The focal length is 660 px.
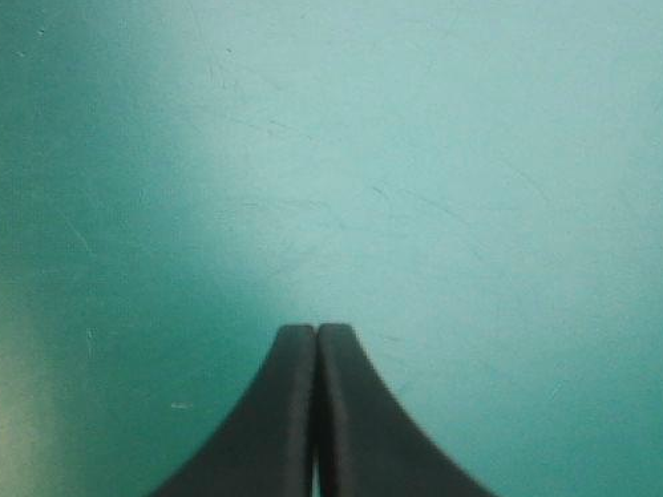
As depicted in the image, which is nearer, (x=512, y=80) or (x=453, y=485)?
(x=453, y=485)

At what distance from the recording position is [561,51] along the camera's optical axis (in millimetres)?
333

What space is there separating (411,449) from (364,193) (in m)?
0.240

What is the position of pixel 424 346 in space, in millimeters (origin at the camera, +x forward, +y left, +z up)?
(314, -43, -46)

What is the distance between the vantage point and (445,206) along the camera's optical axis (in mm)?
320

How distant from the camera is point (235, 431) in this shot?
3.27 inches

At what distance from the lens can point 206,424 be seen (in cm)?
29.9

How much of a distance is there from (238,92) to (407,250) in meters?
0.111

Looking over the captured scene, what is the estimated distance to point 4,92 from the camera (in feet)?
0.973

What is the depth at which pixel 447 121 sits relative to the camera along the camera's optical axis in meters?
0.323

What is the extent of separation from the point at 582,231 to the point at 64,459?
0.855 ft

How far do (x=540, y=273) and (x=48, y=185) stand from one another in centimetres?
23.5

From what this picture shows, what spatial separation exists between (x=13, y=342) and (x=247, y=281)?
0.343ft

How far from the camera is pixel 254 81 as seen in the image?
31.1 centimetres

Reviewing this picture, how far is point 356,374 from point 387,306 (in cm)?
21.6

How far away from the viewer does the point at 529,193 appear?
1.069ft

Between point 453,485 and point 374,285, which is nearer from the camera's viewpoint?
point 453,485

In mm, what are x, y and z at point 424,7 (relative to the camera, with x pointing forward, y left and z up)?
(326, -47, 122)

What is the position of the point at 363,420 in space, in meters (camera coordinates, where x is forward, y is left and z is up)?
(0.086, -0.004, -0.022)

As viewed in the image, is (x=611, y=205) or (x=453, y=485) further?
(x=611, y=205)

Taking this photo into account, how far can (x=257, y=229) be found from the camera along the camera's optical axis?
30.7 cm
